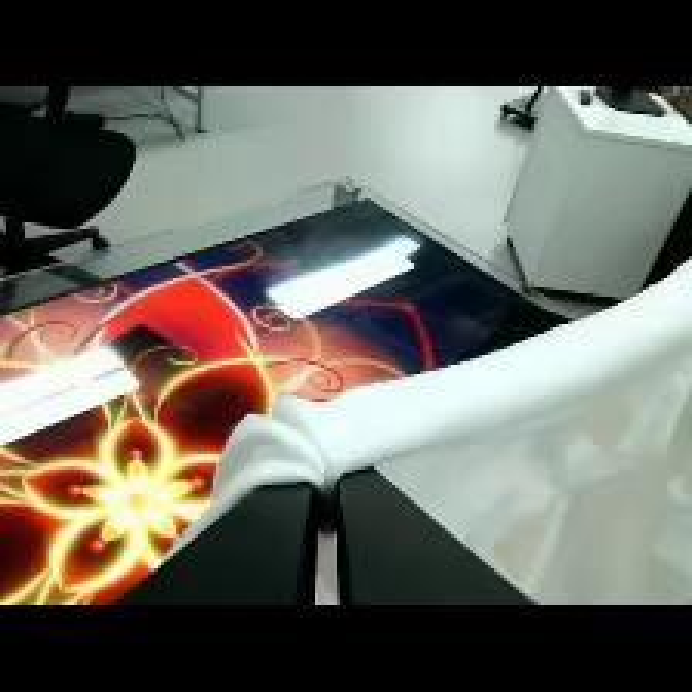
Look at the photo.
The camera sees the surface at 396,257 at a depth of 1.34m.
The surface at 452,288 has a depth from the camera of 1.28m.
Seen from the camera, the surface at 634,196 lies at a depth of 2.35m.
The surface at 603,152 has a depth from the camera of 2.27m.
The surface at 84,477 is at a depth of 0.86m.
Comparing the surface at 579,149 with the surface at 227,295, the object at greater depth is the surface at 579,149.
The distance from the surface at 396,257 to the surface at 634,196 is 1.36m.
